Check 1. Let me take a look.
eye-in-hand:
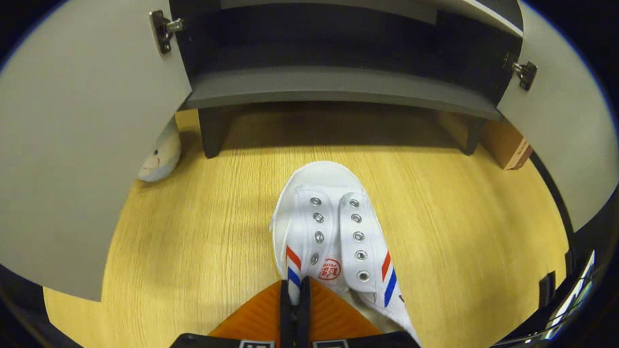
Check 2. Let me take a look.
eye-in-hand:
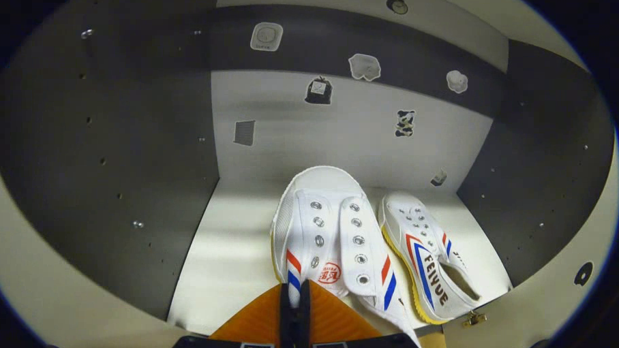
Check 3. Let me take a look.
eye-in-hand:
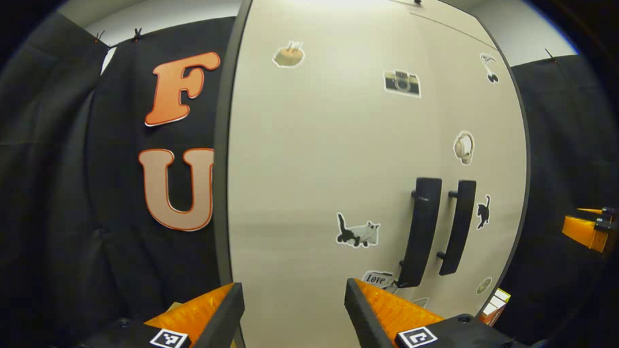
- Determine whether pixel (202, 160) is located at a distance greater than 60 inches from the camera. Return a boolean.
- false
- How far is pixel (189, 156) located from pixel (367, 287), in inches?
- Estimated: 30.1 inches.
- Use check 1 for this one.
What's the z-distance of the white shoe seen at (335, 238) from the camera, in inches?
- Close to 6.2 inches.
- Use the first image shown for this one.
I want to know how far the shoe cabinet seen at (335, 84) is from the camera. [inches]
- Around 9.2 inches.
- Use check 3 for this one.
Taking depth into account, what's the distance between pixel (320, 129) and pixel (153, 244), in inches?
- That's roughly 33.9 inches.
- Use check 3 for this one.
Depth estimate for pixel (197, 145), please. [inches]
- The camera is 28.0 inches from pixel (197, 145).
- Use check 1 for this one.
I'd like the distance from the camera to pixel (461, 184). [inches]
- Maybe 11.6 inches.
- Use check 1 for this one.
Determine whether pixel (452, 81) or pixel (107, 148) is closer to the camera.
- Pixel (107, 148), it seems.
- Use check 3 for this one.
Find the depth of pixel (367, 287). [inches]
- It's roughly 4.9 inches from the lens.
